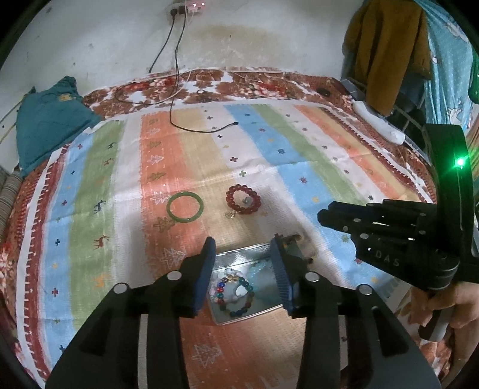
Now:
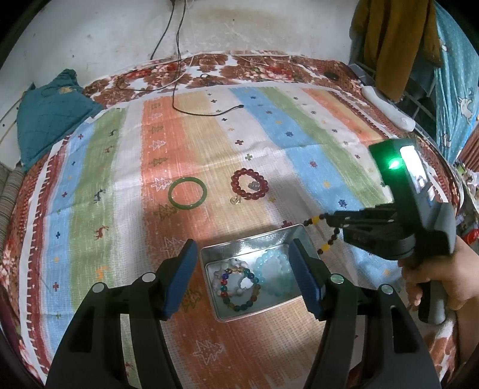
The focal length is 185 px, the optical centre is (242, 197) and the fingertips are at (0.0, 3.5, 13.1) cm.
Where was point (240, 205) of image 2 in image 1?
[235, 219]
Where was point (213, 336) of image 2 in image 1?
[211, 340]
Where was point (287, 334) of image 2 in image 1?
[280, 338]
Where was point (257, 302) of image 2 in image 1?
[251, 308]
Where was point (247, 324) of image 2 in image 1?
[242, 329]
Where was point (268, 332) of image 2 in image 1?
[262, 336]
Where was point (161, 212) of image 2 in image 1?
[161, 224]
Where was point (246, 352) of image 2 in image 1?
[242, 355]
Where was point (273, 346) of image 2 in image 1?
[267, 349]
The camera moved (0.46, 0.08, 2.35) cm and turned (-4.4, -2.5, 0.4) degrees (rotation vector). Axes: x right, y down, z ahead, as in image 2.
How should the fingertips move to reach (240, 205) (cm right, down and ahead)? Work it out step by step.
In image 1: (235, 219)
Lens distortion: small
Corrected for the turn = (235, 219) rotated by (4.4, 2.5, -0.4) degrees = (243, 205)
Shift in x = 243 - 240 = 3 px, too small to triangulate
Depth ≈ 32.6 cm
Right of the camera = (x - centre x) · depth / focal length = (240 - 242) · 32.6 / 185 = -0.4 cm
Down from the camera = (y - centre y) · depth / focal length = (205 - 197) · 32.6 / 185 = 1.4 cm
From the fingertips = (right, down, depth) - fingertips = (-0.4, 1.4, 32.6) - (0.0, 3.5, 13.1) = (-0.4, -2.1, 19.5) cm
Between the fingers? no
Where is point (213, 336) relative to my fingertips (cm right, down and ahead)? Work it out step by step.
In image 1: (211, 340)
Lens distortion: too large to triangulate
Depth ≈ 19.1 cm
Right of the camera ≈ -3.8 cm
Down from the camera ≈ 18.4 cm
From the fingertips = (right, down, depth) - fingertips = (-3.8, 18.4, 19.1) - (0.0, 3.5, 13.1) = (-3.8, 14.9, 6.0) cm
Between the fingers? no
